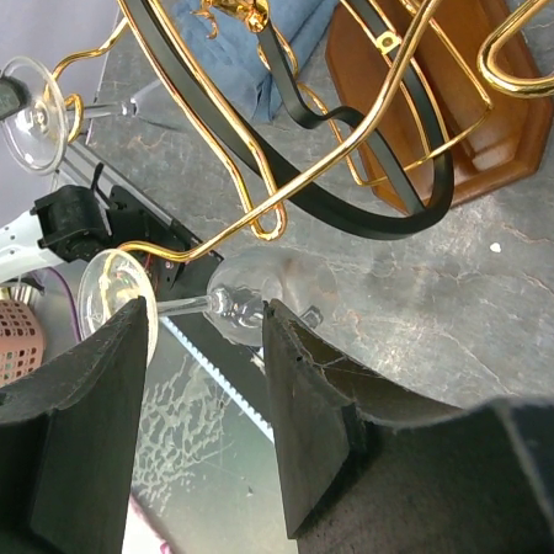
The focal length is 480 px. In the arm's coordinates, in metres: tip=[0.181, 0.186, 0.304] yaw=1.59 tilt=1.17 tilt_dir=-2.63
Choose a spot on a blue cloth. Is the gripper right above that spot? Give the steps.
Blue cloth: at (303, 3)
Where the gripper would land: (504, 298)
Gap right in the image ≈ -0.147 m
Gap up in the image ≈ 0.273 m
Image right, in the arm's axes = (cos(yaw), sin(yaw)) = (cos(1.59), sin(1.59)) = (-0.019, 1.000)
Image up, in the arm's axes = (-sin(yaw), cos(yaw)) = (-1.000, -0.019)
Move = gap right · image right + gap up · image up = -0.147 · (-0.019, 1.000) + 0.273 · (-1.000, -0.019) = (-0.270, -0.152) m
New position = tip + move = (0.181, 0.186) + (-0.270, -0.152) = (-0.089, 0.034) m
Length of the move = √((-0.270)² + (-0.152)²) = 0.310 m
Lined up (within 0.02 m)? 0.310 ≥ 0.02, so no
